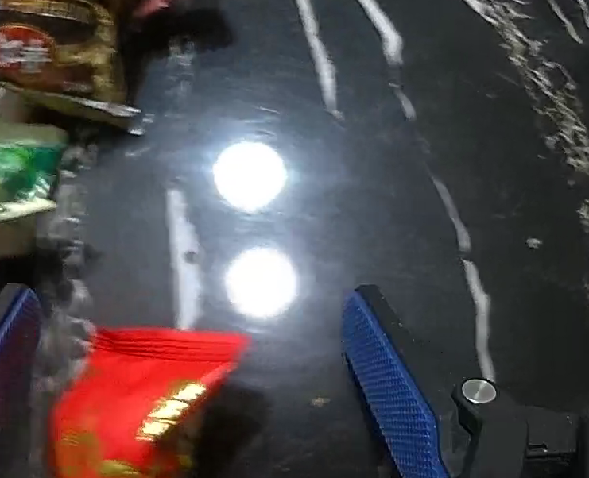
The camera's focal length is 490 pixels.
Seen from the camera, of pixel 235,248 and pixel 239,49 the further one is pixel 239,49.
Pixel 432,269 lies at roughly 5.6 inches from the camera.
Along the viewing axis, pixel 255,134 lies beyond pixel 287,408 by 1.4 inches.
As for pixel 235,300 and pixel 155,32, the farther away is pixel 155,32.
The distance of pixel 287,408 from pixel 235,300 is about 1.4 inches.
As the crow flies, pixel 432,269 to pixel 255,134 is 2.9 inches.
